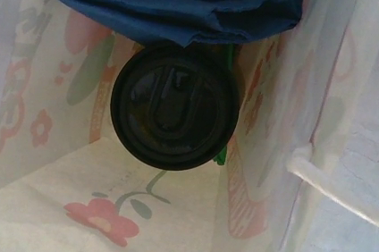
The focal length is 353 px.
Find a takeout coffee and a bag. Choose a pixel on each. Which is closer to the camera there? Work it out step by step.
Takeout coffee: pixel (174, 106), depth ≈ 23.3 cm
Bag: pixel (49, 223), depth ≈ 15.8 cm
Compare the depths: 15.8 < 23.3
Closer to the camera: bag
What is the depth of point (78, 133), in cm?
24.7
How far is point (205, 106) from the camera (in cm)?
22.9
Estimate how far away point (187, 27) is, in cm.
12.9
